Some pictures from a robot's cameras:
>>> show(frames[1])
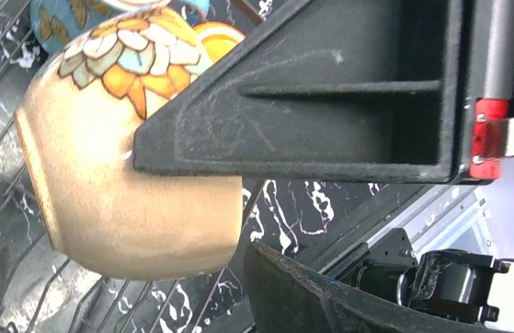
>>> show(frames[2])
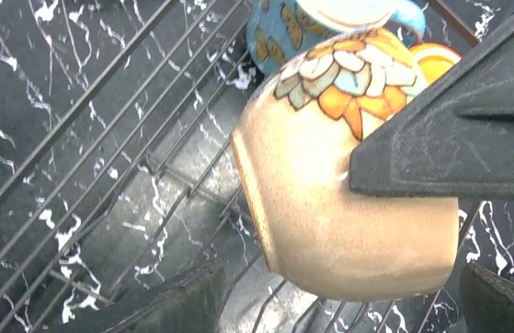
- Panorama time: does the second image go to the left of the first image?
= yes
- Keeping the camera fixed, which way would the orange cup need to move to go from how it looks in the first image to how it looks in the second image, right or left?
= right
